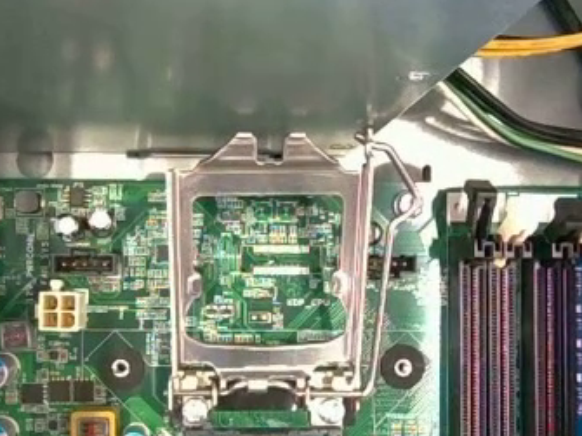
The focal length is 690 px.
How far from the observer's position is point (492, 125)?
0.19 m

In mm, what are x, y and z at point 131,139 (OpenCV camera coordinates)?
(-40, -20, 172)

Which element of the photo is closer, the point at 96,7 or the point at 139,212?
the point at 96,7

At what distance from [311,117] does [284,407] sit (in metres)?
0.08

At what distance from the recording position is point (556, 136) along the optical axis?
0.20 m

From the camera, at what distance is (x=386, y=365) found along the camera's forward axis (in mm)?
187

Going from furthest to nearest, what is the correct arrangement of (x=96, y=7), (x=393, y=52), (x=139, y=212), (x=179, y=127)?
(x=139, y=212), (x=179, y=127), (x=393, y=52), (x=96, y=7)

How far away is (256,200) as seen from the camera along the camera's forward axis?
0.19 m

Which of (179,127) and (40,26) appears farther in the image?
(179,127)

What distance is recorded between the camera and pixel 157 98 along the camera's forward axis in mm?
134

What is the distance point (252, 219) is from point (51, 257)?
0.05 m

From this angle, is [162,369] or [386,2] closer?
[386,2]

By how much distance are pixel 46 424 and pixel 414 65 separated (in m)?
0.13

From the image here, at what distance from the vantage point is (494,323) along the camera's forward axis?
0.615 ft

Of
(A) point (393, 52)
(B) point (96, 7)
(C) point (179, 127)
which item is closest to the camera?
(B) point (96, 7)

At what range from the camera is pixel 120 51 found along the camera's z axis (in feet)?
0.35

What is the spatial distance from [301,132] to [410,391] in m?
0.08

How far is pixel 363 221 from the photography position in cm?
16.5

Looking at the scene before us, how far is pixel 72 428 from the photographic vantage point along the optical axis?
16.5cm

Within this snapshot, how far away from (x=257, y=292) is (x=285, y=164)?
0.132ft

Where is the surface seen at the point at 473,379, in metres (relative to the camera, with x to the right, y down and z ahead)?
(0.048, 0.043, 0.185)

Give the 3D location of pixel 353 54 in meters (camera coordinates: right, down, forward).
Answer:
(0.010, -0.026, 0.111)
